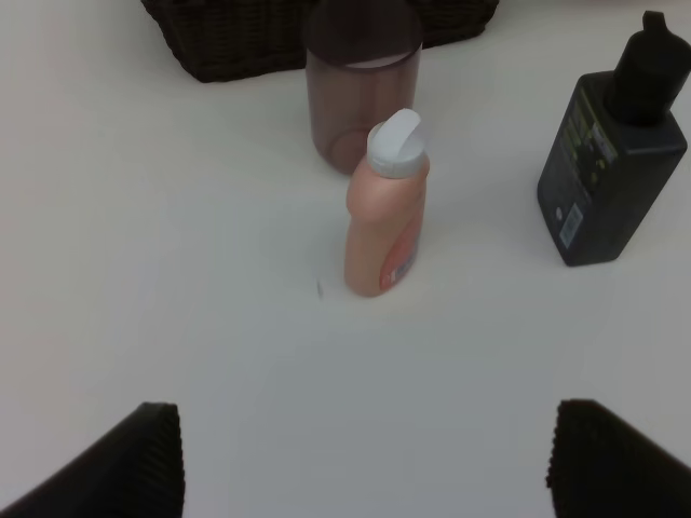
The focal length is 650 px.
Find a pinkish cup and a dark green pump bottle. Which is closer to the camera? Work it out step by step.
Pinkish cup: at (361, 86), depth ≈ 36.9 cm
Dark green pump bottle: at (614, 161), depth ≈ 32.8 cm
Depths: 32.8 < 36.9
Answer: dark green pump bottle
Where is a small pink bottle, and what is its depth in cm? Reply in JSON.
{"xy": [384, 216], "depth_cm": 32.5}
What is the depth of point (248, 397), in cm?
36.3
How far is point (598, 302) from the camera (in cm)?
40.7
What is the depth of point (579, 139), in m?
0.360
